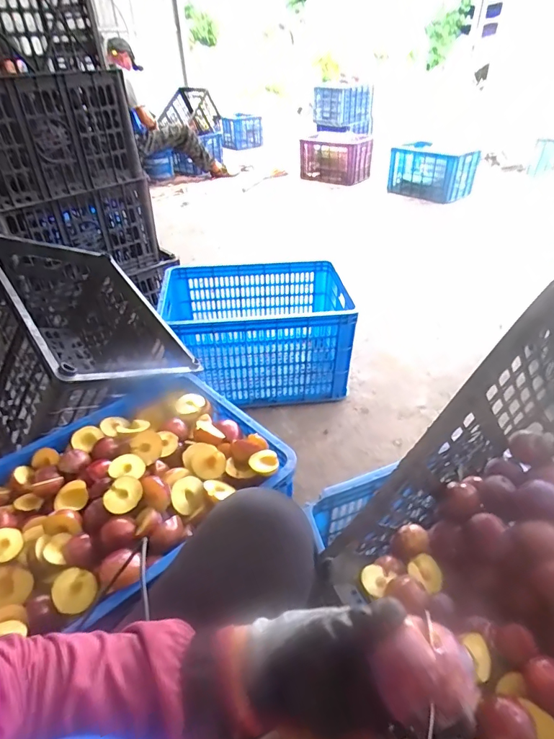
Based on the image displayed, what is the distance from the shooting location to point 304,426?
125.6cm

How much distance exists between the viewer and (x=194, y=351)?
115.9 cm

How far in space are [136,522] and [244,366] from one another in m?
0.66

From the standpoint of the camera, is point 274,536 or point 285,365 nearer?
point 274,536

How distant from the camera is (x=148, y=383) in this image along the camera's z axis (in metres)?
0.88

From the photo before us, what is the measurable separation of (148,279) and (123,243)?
13.7 cm

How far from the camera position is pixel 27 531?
2.036 feet

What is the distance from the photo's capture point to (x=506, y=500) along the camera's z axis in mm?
626

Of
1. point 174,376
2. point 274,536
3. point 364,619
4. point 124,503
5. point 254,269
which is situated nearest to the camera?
point 364,619

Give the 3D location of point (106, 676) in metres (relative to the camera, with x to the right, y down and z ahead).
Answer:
(-0.119, 0.215, 0.300)

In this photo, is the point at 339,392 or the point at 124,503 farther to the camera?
the point at 339,392

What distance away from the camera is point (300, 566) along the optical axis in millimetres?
482

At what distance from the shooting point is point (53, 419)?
786 millimetres

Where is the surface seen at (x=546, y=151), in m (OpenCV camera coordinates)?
(1.224, -0.990, 1.958)

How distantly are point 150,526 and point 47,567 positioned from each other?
0.15 meters

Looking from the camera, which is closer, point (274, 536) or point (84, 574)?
point (274, 536)

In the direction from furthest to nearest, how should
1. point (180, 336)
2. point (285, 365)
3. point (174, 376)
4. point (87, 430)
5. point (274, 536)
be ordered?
point (285, 365) > point (180, 336) > point (174, 376) > point (87, 430) > point (274, 536)

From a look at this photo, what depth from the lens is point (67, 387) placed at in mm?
745

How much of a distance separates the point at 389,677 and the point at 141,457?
0.53 metres

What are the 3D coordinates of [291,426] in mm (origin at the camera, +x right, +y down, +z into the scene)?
(42, 166, 1246)

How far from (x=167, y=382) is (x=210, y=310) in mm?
606

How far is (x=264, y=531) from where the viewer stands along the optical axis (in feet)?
1.59

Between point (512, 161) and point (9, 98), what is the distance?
1946 millimetres
